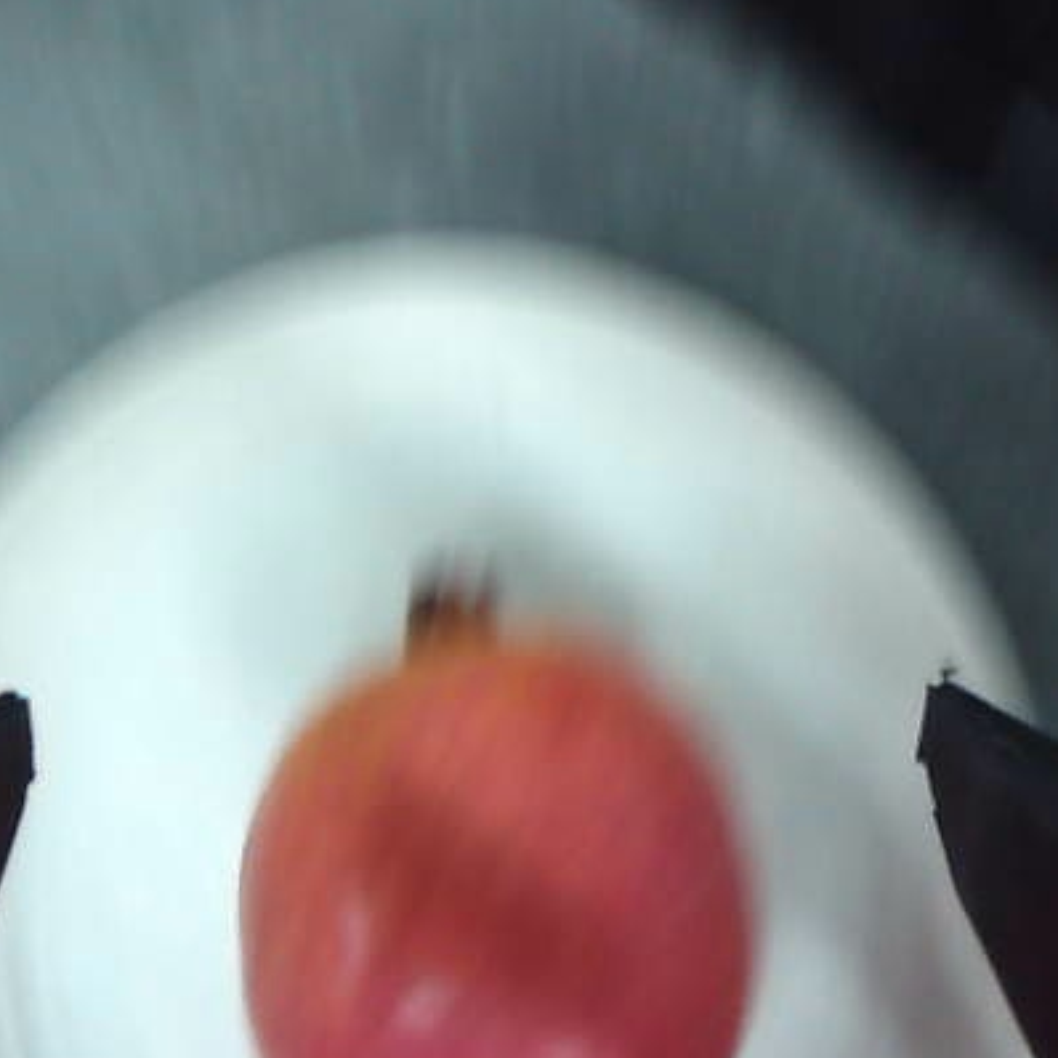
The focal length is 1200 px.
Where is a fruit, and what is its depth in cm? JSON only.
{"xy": [498, 881], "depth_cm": 14.4}
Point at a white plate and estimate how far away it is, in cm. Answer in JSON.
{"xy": [203, 530], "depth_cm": 22.8}
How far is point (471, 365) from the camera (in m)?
0.22
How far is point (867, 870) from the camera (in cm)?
20.5
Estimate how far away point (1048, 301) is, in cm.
22.2
